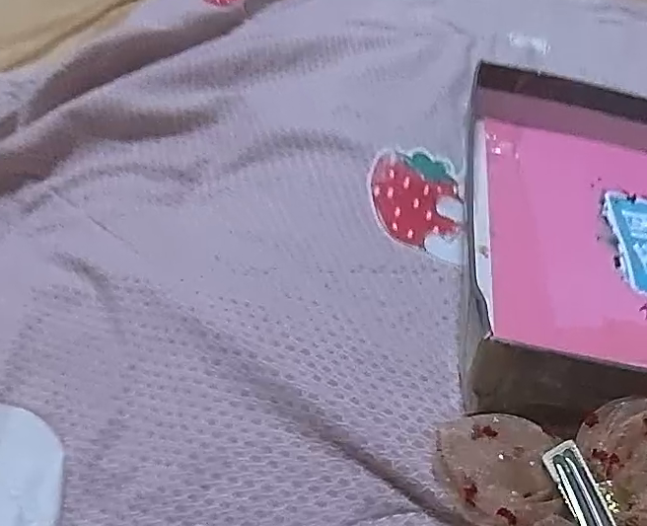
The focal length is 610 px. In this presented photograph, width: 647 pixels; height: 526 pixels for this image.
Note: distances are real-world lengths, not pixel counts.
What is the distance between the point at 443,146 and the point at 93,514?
0.25m

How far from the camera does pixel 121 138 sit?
0.33 m

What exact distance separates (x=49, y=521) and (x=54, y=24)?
19.39 inches

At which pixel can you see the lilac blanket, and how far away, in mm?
[181, 257], 270 mm

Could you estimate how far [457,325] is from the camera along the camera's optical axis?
0.803 feet

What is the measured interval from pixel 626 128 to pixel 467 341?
0.23 meters

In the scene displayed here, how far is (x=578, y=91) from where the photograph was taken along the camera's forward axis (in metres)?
0.34

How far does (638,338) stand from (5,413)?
0.870 ft

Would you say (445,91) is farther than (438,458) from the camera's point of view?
Yes

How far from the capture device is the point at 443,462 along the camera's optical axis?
0.606ft

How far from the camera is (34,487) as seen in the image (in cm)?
19.4

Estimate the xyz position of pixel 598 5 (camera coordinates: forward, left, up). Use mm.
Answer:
(548, -263, 280)

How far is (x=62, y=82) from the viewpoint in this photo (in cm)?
33.9

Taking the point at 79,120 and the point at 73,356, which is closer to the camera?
the point at 73,356

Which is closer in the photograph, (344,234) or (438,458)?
(438,458)

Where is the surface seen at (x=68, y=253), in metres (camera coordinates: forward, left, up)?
(0.273, 0.123, 0.009)

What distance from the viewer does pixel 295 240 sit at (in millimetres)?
277

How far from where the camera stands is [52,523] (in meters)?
0.19
